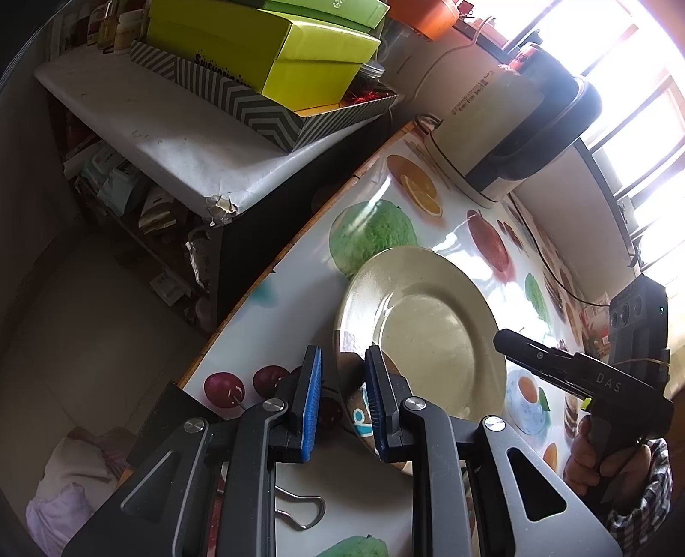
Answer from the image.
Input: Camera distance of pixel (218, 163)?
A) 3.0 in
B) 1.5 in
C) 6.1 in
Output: C)
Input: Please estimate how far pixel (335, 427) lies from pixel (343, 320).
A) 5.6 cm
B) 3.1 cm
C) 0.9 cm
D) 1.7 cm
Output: A)
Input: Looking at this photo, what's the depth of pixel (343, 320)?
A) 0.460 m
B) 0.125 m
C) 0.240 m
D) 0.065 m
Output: B)
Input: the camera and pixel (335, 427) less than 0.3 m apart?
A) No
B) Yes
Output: B)
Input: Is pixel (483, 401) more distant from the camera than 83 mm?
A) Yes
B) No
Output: A)
